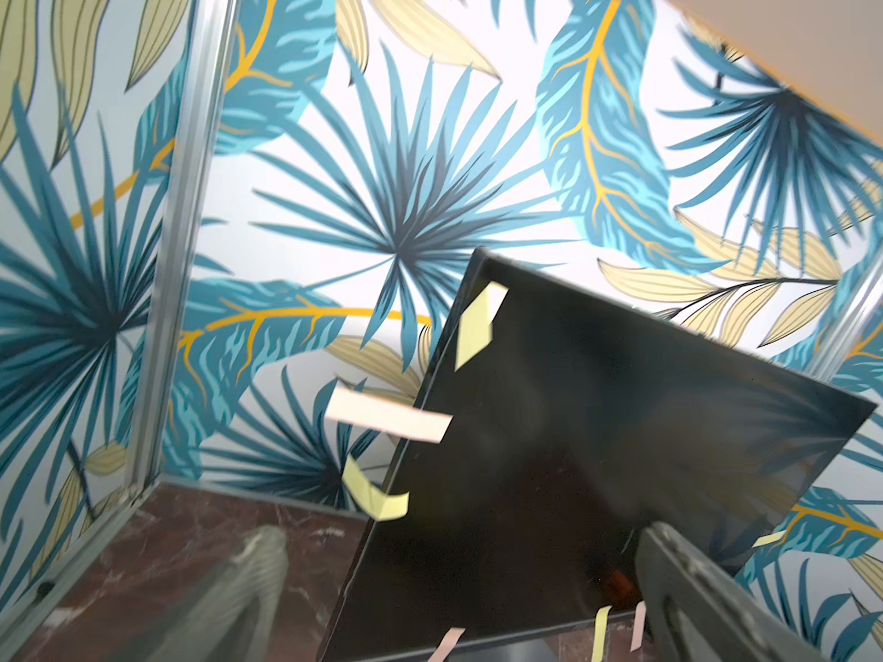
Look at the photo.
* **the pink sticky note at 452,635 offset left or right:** Left: 0.8 centimetres.
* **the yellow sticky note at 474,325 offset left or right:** Right: 0.8 centimetres.
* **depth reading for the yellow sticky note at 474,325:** 22.1 centimetres.
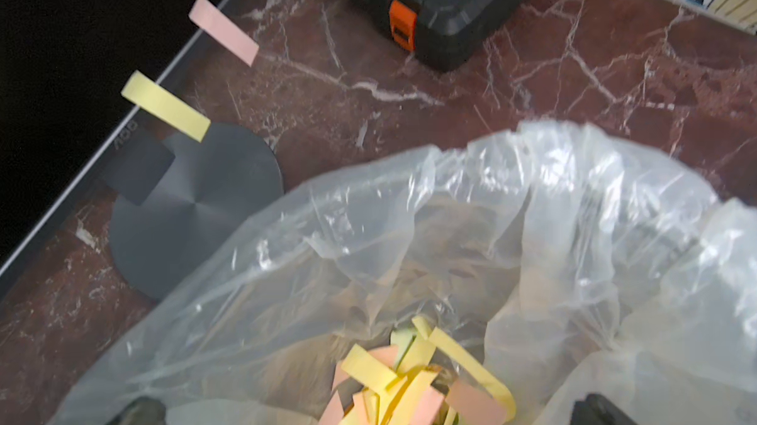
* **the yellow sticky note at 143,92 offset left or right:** Left: 16.5 centimetres.
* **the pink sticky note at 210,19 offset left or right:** Left: 12.6 centimetres.
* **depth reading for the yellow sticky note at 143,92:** 31.2 centimetres.
